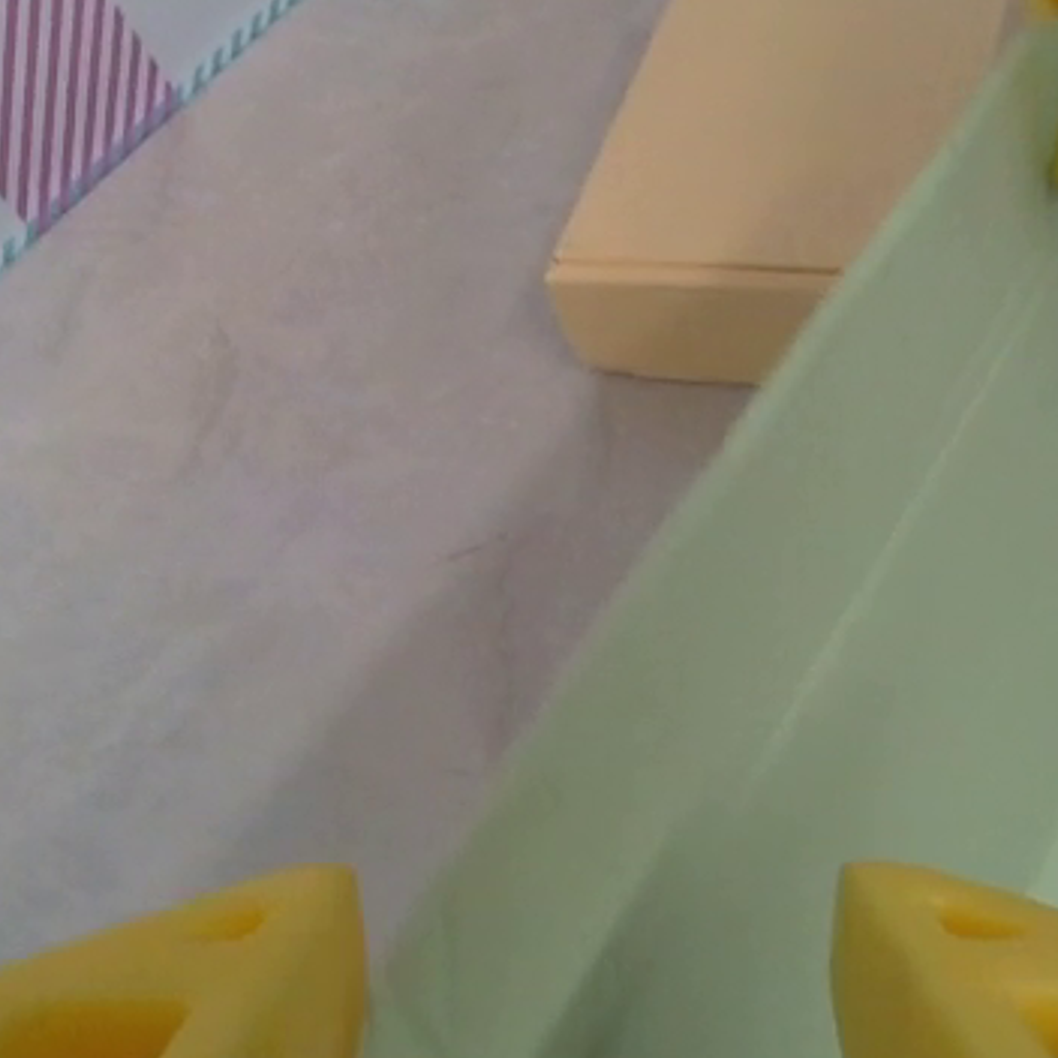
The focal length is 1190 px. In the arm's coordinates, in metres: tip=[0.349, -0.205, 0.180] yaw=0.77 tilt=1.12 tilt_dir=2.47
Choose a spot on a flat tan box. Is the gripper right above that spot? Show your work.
Flat tan box: at (816, 118)
Going straight down, the gripper lands at: (673, 1010)
Offset right in the picture ≈ 0.033 m
Offset up in the picture ≈ 0.238 m
Picture right, in the arm's axes = (cos(yaw), sin(yaw)) = (cos(0.77), sin(0.77)) = (0.718, 0.696)
Picture up, in the arm's axes = (-sin(yaw), cos(yaw)) = (-0.696, 0.718)
Move = offset right × picture right + offset up × picture up = 0.033 × (0.718, 0.696) + 0.238 × (-0.696, 0.718) = (-0.142, 0.194) m
Target = tip + move = (0.349, -0.205) + (-0.142, 0.194) = (0.207, -0.011) m
Distance to move = √((-0.142)² + 0.194²) = 0.240 m
Lined up (within 0.02 m)? 0.240 ≥ 0.02, so no
